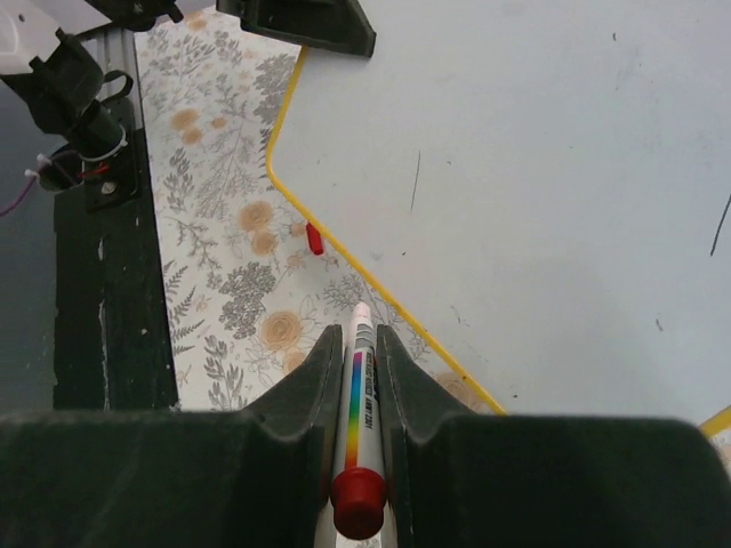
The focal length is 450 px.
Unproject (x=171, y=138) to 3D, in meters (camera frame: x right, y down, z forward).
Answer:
(-0.256, -0.185, 0.589)

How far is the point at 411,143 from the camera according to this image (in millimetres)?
250

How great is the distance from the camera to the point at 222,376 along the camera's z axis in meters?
0.417

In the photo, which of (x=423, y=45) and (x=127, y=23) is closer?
(x=423, y=45)

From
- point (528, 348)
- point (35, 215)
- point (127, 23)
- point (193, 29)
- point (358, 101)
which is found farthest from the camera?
point (193, 29)

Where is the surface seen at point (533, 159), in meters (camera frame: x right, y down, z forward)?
(0.080, -0.057, 0.212)

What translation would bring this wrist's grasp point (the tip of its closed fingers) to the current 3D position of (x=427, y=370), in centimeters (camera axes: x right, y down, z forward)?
(5.5, 6.0, 24.2)

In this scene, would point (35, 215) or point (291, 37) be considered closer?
point (291, 37)

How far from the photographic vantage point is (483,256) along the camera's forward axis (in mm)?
234

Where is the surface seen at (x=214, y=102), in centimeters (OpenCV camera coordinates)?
(-20.8, -24.3, 61.2)

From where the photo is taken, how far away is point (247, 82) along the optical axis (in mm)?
622

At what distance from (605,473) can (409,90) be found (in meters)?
0.243

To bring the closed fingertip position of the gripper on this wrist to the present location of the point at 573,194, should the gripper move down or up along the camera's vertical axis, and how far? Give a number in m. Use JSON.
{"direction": "up", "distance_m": 0.057}

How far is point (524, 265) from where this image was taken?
0.726ft

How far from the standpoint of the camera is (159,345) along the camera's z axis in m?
0.446

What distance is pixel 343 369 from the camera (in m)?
0.118

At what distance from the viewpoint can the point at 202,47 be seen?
682 mm

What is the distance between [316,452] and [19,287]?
1.936 feet

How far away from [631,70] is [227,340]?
37.9 centimetres

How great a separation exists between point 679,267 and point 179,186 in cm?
51.9

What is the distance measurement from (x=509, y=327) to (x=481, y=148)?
92 mm

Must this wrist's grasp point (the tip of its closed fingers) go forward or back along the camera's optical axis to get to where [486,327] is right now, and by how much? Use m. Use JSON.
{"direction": "forward", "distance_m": 0.090}

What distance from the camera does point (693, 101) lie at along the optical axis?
0.553ft

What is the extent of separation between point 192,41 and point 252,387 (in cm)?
57.4

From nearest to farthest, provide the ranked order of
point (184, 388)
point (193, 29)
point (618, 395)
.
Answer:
point (618, 395)
point (184, 388)
point (193, 29)

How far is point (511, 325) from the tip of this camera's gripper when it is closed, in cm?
11.0
